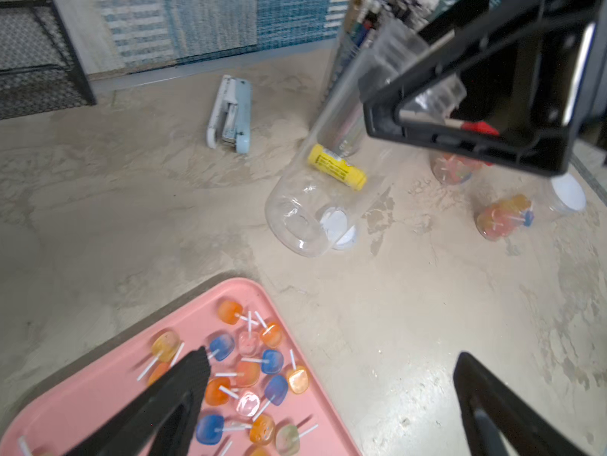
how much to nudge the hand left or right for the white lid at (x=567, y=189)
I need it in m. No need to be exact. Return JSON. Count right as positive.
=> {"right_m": 0.29}
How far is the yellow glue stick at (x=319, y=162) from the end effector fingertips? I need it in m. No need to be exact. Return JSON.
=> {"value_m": 0.29}
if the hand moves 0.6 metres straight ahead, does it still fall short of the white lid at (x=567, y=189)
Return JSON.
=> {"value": false}
